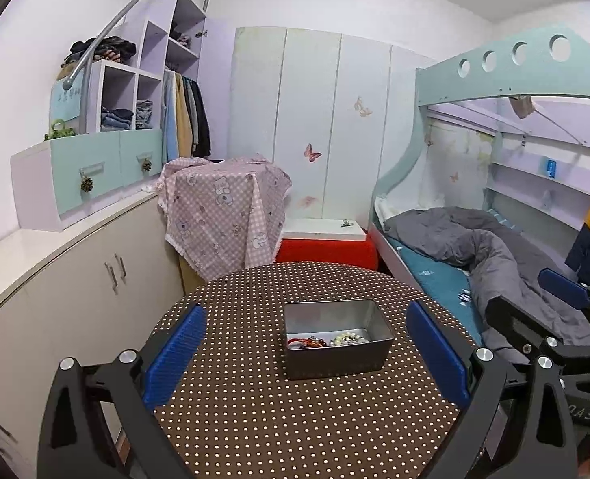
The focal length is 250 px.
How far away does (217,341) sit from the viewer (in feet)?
1.192

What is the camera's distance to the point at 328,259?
5.413 ft

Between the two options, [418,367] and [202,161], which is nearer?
[418,367]

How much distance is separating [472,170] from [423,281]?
137.5 centimetres

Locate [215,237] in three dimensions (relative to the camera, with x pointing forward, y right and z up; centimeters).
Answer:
(116.4, -37.8, 0.7)

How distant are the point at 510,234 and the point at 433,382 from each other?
55.68 inches

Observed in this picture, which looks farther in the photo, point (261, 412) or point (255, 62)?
point (255, 62)

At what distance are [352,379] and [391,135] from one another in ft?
5.832

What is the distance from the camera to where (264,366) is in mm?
326

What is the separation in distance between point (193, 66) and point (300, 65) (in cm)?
76.6

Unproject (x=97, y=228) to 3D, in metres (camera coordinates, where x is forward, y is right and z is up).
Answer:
(0.634, -0.647, 0.032)

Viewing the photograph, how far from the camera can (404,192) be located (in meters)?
1.806

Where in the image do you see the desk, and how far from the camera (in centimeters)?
[304, 429], 23.5 centimeters

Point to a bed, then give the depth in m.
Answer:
[467, 250], 1.084 m

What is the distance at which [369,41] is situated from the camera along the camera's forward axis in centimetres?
136.1

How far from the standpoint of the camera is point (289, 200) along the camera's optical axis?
73.20 inches

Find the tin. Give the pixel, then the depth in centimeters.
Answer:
(335, 338), 38.3 centimeters

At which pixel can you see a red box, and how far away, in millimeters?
(325, 250), 1627 millimeters

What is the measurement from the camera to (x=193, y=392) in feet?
0.879

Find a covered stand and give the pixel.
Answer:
(223,213)

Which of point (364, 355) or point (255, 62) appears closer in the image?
point (364, 355)

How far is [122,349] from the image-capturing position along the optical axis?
718 mm
